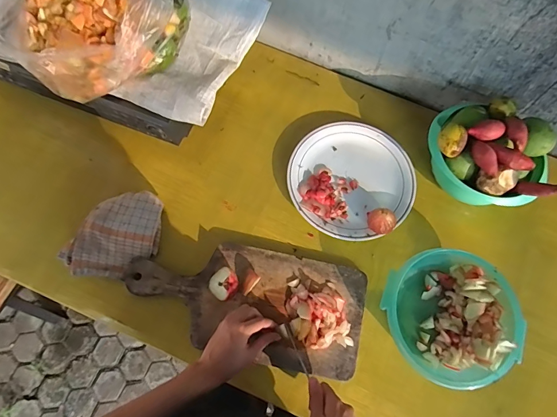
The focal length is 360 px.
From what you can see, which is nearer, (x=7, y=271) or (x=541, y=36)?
(x=541, y=36)

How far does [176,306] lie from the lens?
0.590m

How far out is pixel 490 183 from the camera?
1.789 ft

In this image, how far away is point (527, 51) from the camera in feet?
1.737

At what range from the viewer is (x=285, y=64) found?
0.738m

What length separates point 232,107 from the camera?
700 millimetres

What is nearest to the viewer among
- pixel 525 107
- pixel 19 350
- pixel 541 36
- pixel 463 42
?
pixel 541 36

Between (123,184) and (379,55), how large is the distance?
1.718 feet

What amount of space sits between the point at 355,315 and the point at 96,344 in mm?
1068

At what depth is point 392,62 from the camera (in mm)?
664

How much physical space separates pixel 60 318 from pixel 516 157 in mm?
1411

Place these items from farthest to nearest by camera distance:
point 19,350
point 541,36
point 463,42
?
1. point 19,350
2. point 463,42
3. point 541,36

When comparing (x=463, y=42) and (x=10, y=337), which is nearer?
(x=463, y=42)

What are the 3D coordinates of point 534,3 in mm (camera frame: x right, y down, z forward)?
(342, -273, 468)

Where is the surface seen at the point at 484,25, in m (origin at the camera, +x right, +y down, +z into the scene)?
(0.305, -0.271, 0.524)

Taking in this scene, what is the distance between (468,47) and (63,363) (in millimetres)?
1458

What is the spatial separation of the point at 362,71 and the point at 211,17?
299mm

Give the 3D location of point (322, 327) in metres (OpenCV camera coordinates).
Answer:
(0.067, 0.180, 0.546)

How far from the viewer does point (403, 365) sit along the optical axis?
1.845 ft

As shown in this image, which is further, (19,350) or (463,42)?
(19,350)

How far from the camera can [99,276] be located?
58.3 centimetres

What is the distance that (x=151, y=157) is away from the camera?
66.7 cm

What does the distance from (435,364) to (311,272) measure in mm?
235
